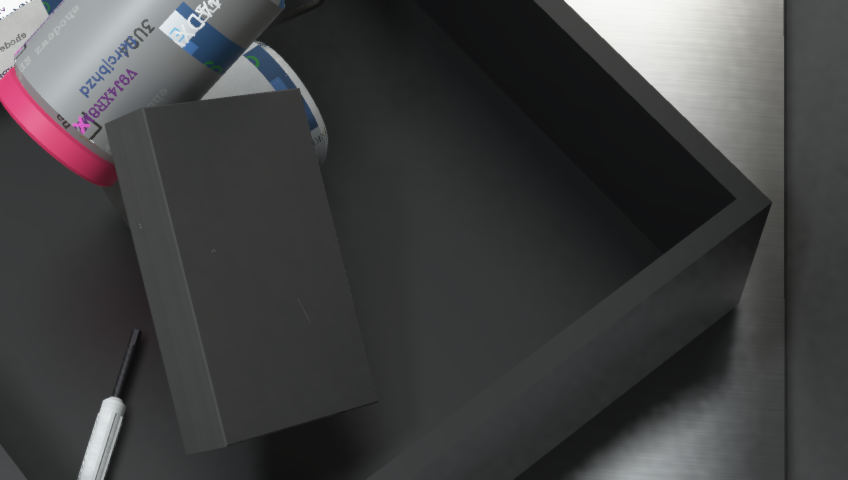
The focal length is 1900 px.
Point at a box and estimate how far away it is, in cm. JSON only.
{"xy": [240, 266], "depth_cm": 97.1}
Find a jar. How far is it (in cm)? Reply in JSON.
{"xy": [121, 68], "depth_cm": 96.6}
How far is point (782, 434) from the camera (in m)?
1.061
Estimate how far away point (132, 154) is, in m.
0.960
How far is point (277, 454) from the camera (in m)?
1.052
